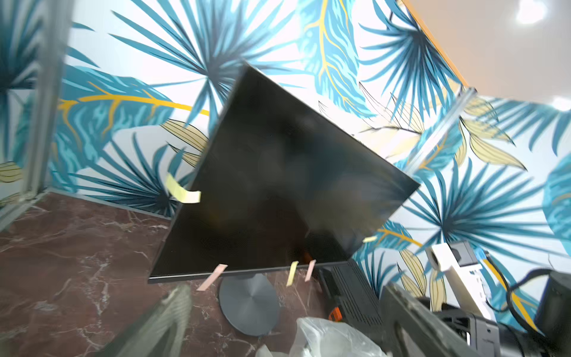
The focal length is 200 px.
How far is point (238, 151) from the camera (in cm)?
26.5
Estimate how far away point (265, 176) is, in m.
0.312
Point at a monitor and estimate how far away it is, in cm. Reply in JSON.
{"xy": [300, 192], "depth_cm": 37.2}
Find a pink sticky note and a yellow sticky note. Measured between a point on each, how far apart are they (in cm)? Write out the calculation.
Pink sticky note: at (221, 267), depth: about 40.2 cm
Yellow sticky note: at (294, 263), depth: about 53.9 cm
Offset in the image plane: about 16.2 cm
Depth offset = 53.9 - 40.2 = 13.7 cm
Total distance = sqrt(offset in the image plane^2 + depth offset^2) = sqrt(16.2^2 + 13.7^2) = 21.2 cm
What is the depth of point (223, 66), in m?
0.570
